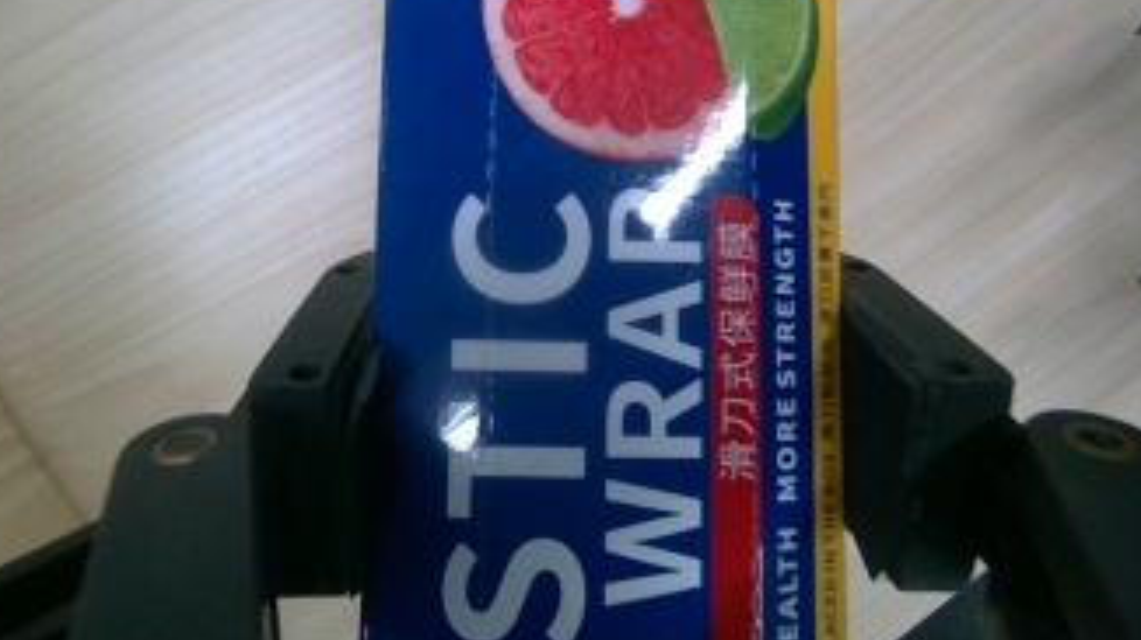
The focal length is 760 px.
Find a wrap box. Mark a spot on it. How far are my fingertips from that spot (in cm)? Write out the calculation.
Where the fingertips would meet: at (586, 306), depth ≈ 11.4 cm
Wrap box: at (603, 271), depth ≈ 8.3 cm
Forward = object depth - fingertip depth = 8.3 - 11.4 = -3.1 cm
Right of the fingertips ≈ -0.1 cm
Down from the fingertips ≈ -0.6 cm
Total distance = √(forward² + right² + down²) = √((-3.1)² + (-0.1)² + (-0.6)²) = 3.2 cm
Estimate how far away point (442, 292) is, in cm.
8.2
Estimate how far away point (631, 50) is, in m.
0.085
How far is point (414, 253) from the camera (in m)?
0.083
